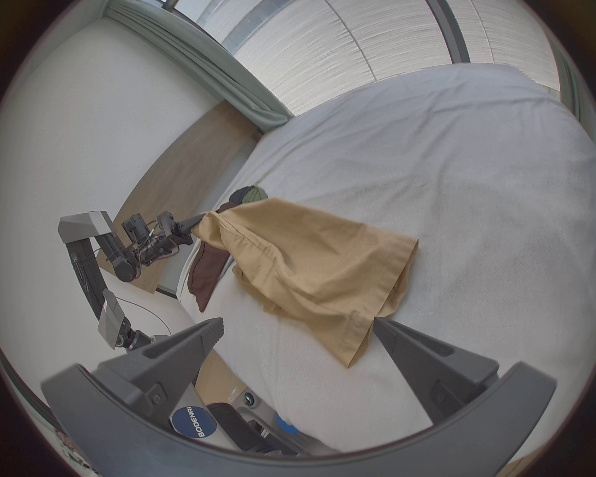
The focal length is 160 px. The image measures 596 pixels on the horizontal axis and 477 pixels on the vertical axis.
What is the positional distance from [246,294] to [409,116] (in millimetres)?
696

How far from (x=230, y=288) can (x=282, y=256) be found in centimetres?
27.7

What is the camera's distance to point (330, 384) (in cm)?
18.4

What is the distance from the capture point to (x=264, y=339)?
290mm

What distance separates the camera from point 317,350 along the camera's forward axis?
224 millimetres

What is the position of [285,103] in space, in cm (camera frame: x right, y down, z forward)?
(-9.8, -107.1, 104.4)

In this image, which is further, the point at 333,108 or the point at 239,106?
the point at 239,106

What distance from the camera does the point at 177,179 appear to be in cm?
81.9

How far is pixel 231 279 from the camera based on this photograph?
18.37 inches

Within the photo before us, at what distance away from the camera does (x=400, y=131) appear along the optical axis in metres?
0.34

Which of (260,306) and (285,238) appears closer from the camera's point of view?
(285,238)

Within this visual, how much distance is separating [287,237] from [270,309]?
0.16 meters

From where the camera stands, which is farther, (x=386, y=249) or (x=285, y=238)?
(x=285, y=238)

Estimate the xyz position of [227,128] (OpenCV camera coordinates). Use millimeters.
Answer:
(-554, -867, 1052)

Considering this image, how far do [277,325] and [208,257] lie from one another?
406 mm

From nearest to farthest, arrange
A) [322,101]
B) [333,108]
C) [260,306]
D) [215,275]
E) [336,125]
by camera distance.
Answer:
[260,306] < [215,275] < [336,125] < [333,108] < [322,101]

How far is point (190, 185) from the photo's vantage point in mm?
885

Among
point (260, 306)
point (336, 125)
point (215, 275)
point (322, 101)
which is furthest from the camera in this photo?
point (322, 101)

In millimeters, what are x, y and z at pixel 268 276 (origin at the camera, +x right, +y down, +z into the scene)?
(-52, 66, 277)

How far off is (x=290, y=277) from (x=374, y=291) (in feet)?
0.38

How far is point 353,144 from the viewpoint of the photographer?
0.43 meters

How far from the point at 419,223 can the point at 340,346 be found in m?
0.22

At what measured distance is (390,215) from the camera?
26.1 cm
